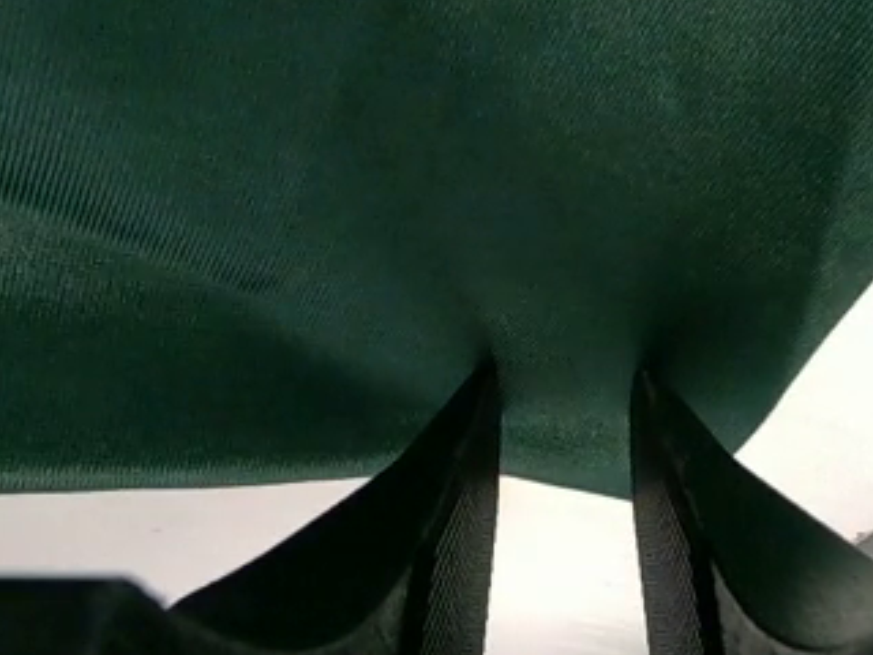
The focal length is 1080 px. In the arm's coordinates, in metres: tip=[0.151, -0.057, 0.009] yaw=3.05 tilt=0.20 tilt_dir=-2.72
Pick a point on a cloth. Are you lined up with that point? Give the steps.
Cloth: at (391, 17)
Where the gripper would land: (559, 393)
Offset right in the image ≈ -0.017 m
Offset up in the image ≈ 0.061 m
Image right, in the arm's axes = (cos(yaw), sin(yaw)) = (cos(3.05), sin(3.05)) = (-0.996, 0.091)
Image up, in the arm's axes = (-sin(yaw), cos(yaw)) = (-0.091, -0.996)
Move = offset right × image right + offset up × image up = -0.017 × (-0.996, 0.091) + 0.061 × (-0.091, -0.996) = (0.011, -0.062) m
Goal = tip + move = (0.151, -0.057) + (0.011, -0.062) = (0.162, -0.119) m
Length of the move = √(0.011² + (-0.062)²) = 0.063 m
Lined up (within 0.02 m)? 0.063 ≥ 0.02, so no
